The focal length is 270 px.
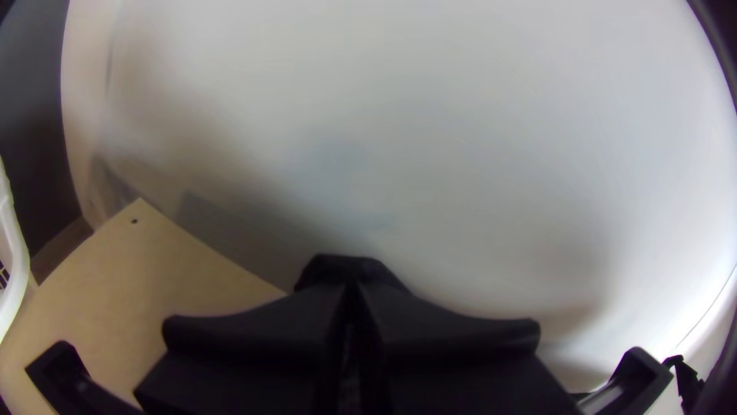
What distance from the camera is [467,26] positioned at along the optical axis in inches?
6.52

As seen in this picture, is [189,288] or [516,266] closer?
[189,288]

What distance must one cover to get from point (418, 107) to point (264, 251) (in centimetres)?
27.4

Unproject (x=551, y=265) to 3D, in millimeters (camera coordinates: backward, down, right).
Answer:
(-253, 66, 249)

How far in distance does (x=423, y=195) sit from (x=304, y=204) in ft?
0.439

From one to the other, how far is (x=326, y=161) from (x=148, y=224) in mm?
192

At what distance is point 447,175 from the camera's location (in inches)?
9.46

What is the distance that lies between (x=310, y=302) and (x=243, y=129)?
26.2 cm

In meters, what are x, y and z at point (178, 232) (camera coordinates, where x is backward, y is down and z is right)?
(-0.210, 0.019, -0.160)

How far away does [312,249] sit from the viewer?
333mm

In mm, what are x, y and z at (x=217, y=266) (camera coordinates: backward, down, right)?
(-203, 46, -112)

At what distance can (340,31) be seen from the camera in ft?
0.645

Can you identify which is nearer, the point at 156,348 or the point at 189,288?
the point at 156,348

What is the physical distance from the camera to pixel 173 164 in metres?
0.333

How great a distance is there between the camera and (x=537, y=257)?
0.254 meters

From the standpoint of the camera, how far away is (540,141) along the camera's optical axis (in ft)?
0.640

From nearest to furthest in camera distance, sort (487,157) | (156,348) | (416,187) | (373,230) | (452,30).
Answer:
1. (156,348)
2. (452,30)
3. (487,157)
4. (416,187)
5. (373,230)

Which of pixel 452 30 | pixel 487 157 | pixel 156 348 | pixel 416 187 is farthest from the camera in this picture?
pixel 416 187

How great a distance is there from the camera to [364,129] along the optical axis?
240mm

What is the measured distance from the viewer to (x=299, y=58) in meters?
0.219

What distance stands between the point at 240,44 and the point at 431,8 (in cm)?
19.2

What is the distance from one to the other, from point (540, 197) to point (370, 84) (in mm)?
203
